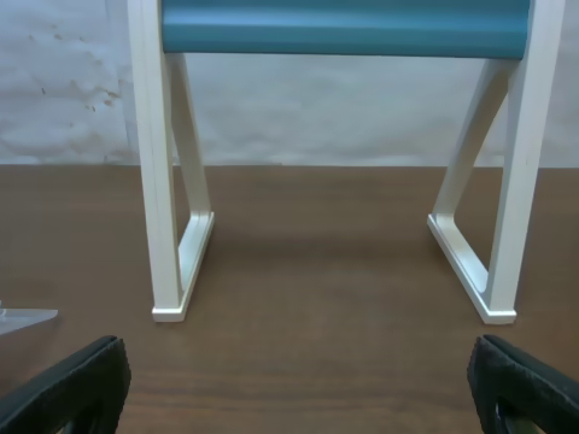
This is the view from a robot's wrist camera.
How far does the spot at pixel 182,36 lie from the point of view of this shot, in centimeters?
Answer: 27.5
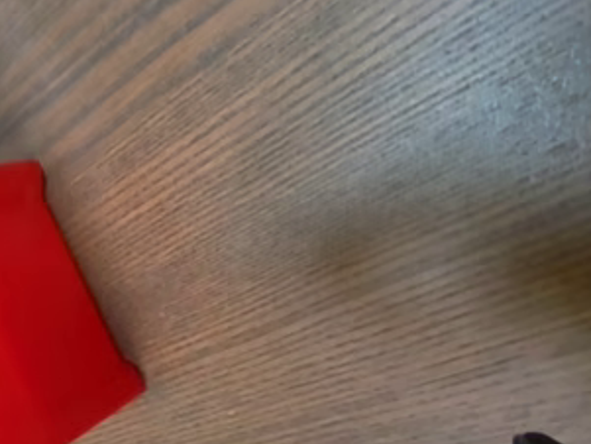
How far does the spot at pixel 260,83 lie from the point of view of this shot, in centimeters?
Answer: 15.4
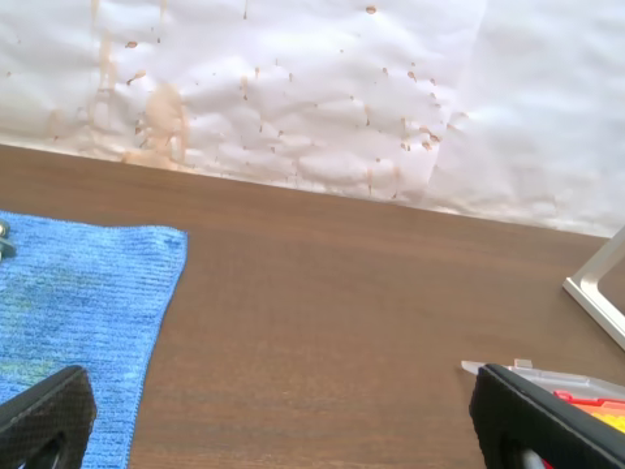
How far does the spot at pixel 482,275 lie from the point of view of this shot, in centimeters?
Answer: 52.1
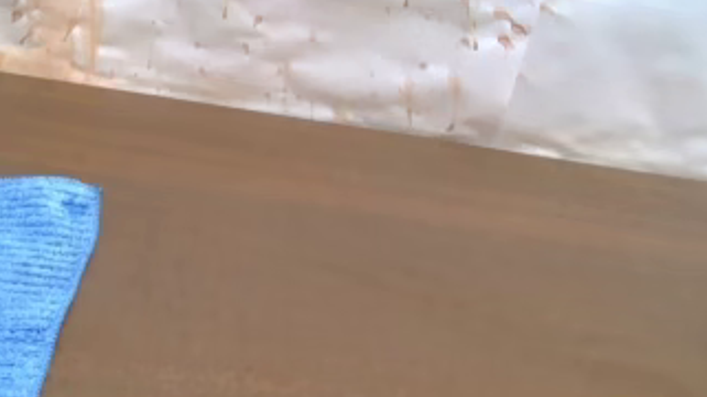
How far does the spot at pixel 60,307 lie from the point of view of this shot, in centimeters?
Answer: 33.9
